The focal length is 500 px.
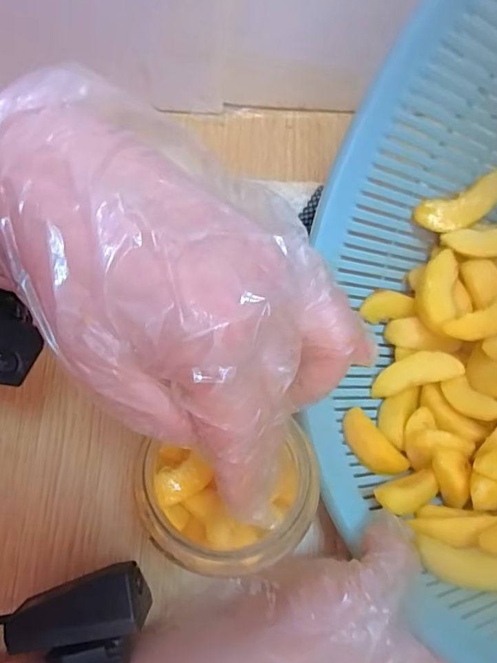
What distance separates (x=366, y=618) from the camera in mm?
195

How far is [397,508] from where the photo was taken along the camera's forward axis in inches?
10.10

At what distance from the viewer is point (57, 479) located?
0.948 ft

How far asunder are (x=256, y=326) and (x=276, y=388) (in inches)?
1.33

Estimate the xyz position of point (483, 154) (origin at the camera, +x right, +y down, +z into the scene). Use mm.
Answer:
(126, -87, 319)

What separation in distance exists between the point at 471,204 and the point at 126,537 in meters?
0.278

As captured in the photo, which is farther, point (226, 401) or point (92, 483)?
point (92, 483)

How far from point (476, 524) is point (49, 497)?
0.241 m

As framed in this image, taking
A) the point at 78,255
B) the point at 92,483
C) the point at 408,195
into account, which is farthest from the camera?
the point at 408,195

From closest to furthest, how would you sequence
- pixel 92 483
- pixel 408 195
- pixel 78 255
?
pixel 78 255 < pixel 92 483 < pixel 408 195

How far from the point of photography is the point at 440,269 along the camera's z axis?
1.020 ft

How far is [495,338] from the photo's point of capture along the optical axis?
0.297m

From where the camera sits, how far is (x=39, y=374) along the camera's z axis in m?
0.313

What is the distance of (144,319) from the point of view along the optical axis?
143mm

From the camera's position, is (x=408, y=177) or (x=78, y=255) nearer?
(x=78, y=255)

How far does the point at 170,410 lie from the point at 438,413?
18.4 centimetres

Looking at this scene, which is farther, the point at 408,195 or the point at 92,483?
the point at 408,195

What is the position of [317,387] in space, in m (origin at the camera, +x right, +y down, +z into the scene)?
(0.025, 0.027, 0.197)

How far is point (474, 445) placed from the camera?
28.2 cm

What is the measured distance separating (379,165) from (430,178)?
33mm

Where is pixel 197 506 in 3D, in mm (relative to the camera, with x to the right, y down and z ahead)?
(-26, 88, 225)

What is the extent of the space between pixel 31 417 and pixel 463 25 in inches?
11.86

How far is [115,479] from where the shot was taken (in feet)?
0.958
